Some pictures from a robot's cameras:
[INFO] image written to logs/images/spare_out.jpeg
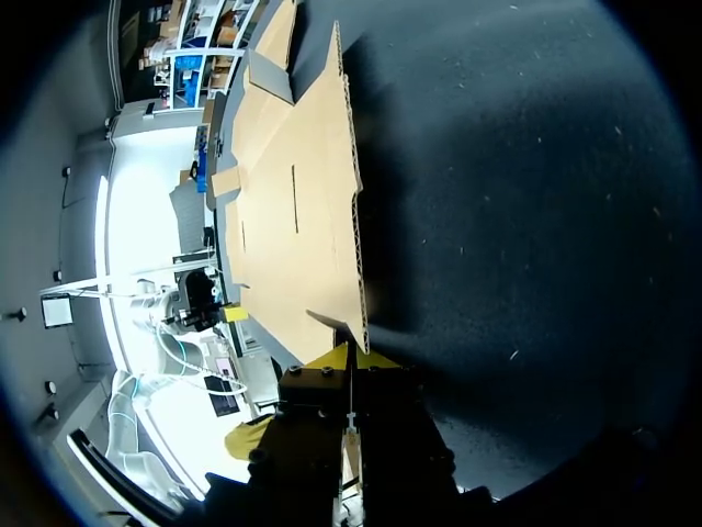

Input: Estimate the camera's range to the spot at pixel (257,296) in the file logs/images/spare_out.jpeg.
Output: 246mm, roughly.
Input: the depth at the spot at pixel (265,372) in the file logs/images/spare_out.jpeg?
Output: Maybe 3020mm.
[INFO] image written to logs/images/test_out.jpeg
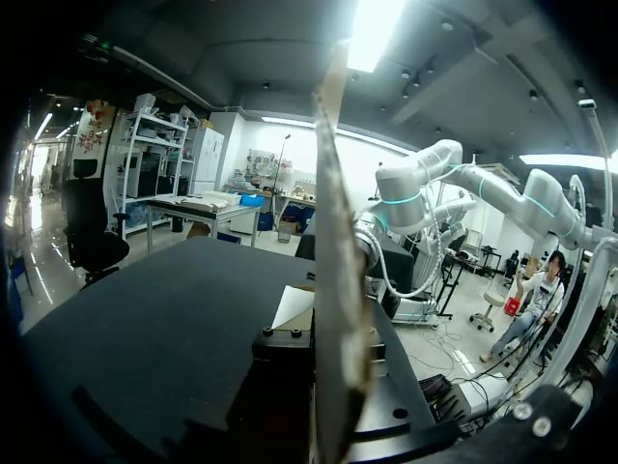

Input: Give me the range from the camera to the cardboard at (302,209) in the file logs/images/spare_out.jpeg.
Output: 126mm or so.
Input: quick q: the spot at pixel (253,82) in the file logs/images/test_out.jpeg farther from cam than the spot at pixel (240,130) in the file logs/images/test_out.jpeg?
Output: no
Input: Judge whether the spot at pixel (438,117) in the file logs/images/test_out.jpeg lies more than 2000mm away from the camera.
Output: yes
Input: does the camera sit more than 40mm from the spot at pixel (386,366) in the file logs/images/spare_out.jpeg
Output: yes
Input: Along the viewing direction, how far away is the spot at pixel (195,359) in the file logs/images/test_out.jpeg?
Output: Looks like 223mm.
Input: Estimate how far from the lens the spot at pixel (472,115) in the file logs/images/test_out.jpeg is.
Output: Roughly 2448mm.
